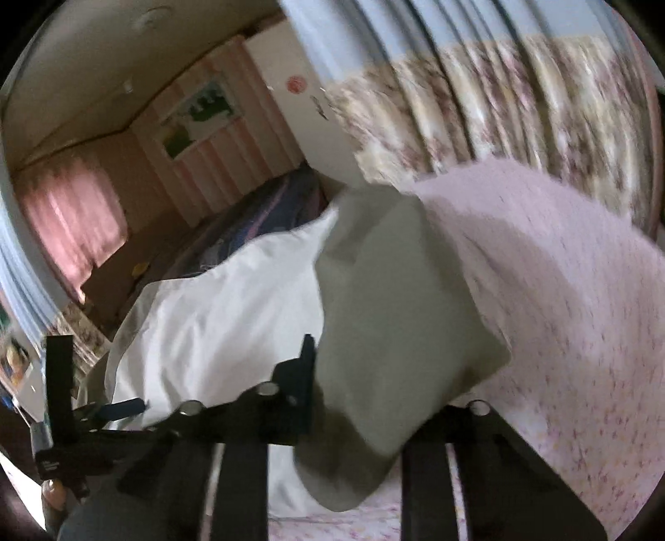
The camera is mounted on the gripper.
1. Find the distance between point (254,202) and the camera. Give it in m.
2.25m.
2. Does point (203,222) lie beyond 2m of the camera? Reply YES or NO.
YES.
3. the camera and point (325,193) more than 4.8m apart? Reply YES or NO.
NO.
4. Looking at this photo, what's the depth of point (240,139), in m?
2.76m.
5. Which object has the greater depth, point (440,392) or point (314,86)?
Point (314,86).
6. How far into the scene is point (182,178), counting from the camera, in m?
3.00m.
7. In three-dimensional space, how far apart are point (203,222) and point (440,392), in m?
3.55m.
